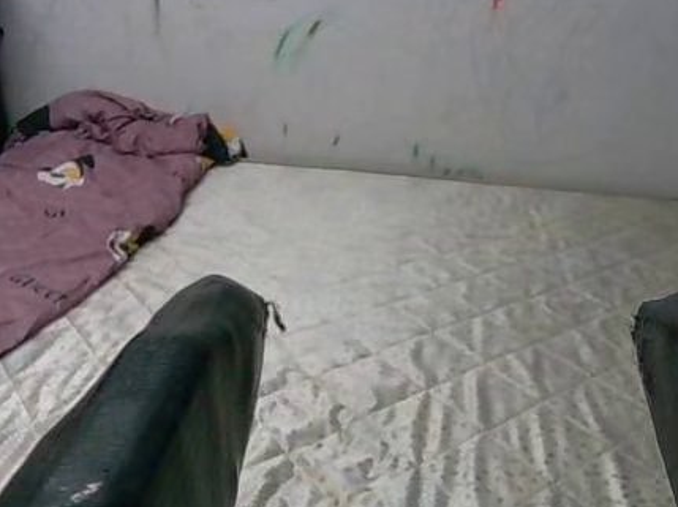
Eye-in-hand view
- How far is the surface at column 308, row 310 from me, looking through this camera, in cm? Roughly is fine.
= 92
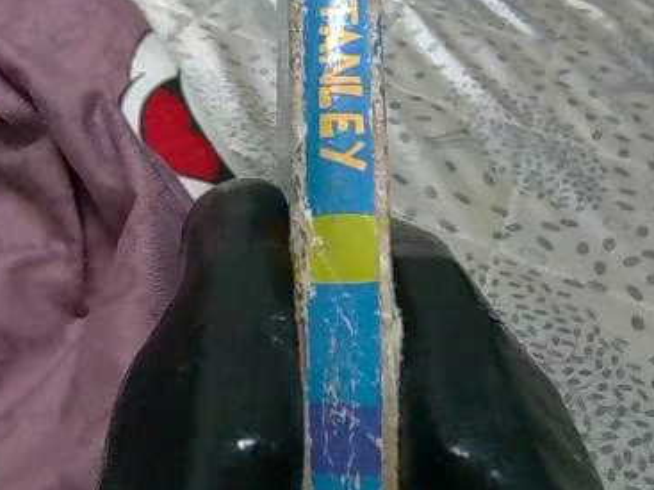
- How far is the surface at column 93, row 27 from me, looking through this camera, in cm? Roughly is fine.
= 29
